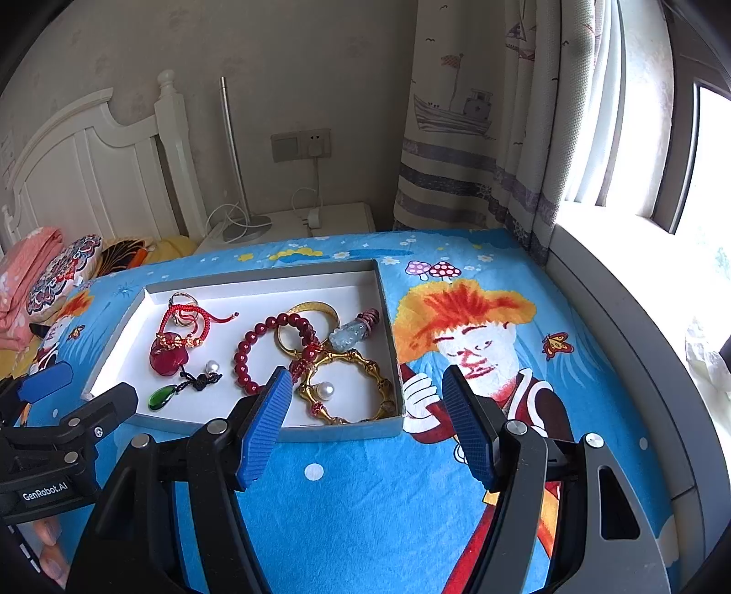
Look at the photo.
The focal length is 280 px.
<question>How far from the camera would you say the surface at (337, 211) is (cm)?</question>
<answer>About 78.8 cm.</answer>
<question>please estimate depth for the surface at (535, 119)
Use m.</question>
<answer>About 0.245 m.</answer>
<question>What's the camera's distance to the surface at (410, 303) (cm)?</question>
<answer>About 27.2 cm.</answer>
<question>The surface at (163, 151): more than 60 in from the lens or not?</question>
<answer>No.</answer>
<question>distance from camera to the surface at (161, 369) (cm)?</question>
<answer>About 19.7 cm.</answer>
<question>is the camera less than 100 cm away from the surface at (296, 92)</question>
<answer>Yes.</answer>
